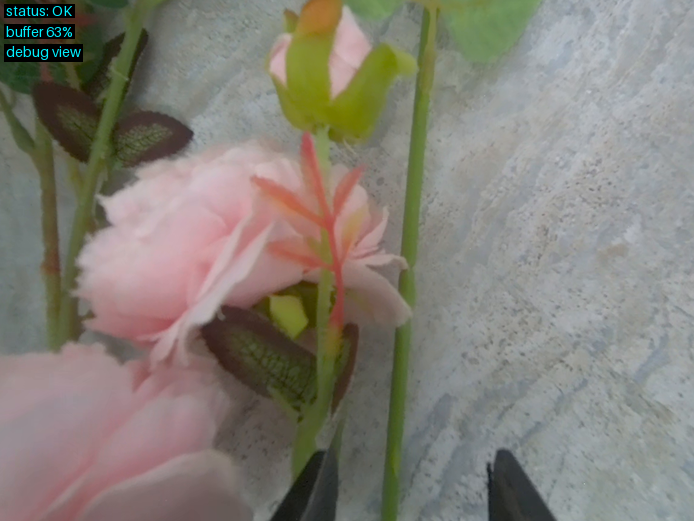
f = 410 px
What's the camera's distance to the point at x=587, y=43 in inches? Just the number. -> 5.1
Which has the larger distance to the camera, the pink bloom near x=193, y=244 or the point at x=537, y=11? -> point at x=537, y=11
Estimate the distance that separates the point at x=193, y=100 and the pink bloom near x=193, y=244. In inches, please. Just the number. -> 3.4
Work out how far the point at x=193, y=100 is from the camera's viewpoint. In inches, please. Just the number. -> 6.2
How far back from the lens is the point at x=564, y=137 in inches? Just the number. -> 5.0
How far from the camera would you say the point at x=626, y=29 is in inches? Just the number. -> 5.0
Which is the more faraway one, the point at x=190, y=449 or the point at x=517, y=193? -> point at x=517, y=193
